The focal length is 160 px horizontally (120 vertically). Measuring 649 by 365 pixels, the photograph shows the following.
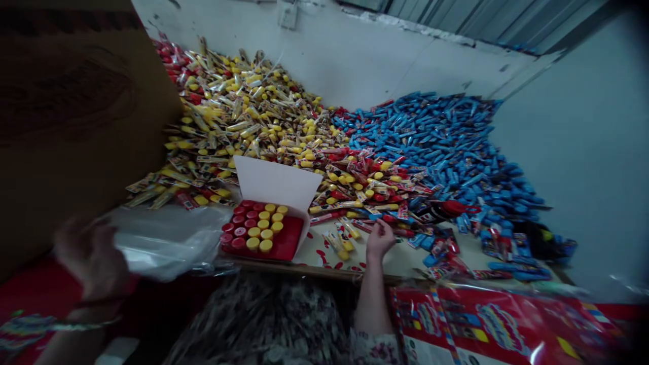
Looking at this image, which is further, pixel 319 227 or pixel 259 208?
pixel 319 227

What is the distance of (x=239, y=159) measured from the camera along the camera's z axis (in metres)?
0.30

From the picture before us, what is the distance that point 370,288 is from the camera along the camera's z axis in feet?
1.10

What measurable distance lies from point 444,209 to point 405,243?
19.1 centimetres

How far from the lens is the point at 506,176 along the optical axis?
761 millimetres

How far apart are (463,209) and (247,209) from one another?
61.3 cm

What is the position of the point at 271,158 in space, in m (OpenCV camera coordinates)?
(-0.180, -0.123, 0.631)

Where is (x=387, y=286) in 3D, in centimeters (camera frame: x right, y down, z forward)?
(17.6, 34.5, 39.7)

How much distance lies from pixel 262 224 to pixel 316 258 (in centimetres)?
20.5

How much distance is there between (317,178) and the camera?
0.30m

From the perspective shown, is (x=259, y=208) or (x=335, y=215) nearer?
(x=259, y=208)

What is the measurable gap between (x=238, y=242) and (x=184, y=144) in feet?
1.53

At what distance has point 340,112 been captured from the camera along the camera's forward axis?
1081 millimetres

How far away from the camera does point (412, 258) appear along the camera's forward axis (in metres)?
0.48

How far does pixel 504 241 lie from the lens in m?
0.57

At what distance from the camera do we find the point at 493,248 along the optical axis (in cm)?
58.2

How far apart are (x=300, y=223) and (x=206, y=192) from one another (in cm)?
32.9

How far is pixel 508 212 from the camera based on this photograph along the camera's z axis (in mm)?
668

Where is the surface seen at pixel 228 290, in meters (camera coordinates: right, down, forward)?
(-0.226, 0.363, 0.402)

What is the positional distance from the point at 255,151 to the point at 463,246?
0.92 meters
